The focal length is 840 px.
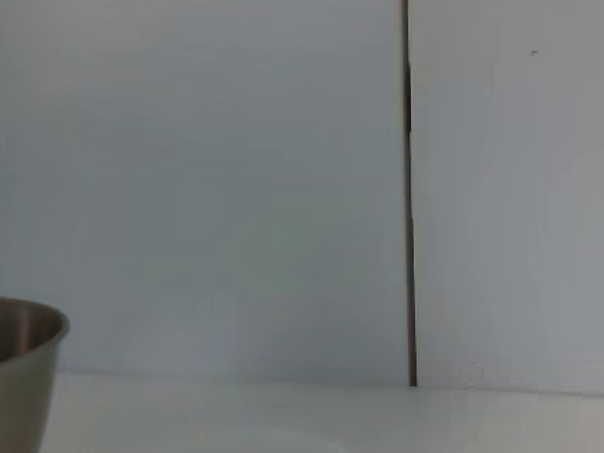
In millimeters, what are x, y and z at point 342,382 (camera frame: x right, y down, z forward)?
(28, 109, 584)

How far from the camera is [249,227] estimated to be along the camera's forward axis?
0.581 meters

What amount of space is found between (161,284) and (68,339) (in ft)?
0.300

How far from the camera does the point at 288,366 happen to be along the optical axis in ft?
1.937

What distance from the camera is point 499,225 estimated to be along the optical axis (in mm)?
540

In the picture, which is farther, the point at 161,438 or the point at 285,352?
the point at 285,352

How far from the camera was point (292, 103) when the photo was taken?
1.839 feet

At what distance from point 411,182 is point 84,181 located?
236mm

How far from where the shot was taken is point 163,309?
0.606 metres

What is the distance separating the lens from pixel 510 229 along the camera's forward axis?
53.9 cm

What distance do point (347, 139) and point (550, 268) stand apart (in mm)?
153

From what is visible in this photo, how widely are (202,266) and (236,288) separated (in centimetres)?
3.0

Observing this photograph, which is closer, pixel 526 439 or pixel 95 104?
pixel 526 439

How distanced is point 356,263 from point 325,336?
2.25 inches

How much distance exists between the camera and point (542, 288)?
0.540 metres

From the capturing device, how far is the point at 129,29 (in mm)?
580

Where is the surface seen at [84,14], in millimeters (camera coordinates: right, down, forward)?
(-151, -147, 586)

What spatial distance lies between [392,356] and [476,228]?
4.11 inches

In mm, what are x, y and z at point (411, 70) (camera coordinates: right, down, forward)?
(69, -99, 538)

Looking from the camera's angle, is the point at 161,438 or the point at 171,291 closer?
the point at 161,438

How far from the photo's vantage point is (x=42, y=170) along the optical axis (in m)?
0.612
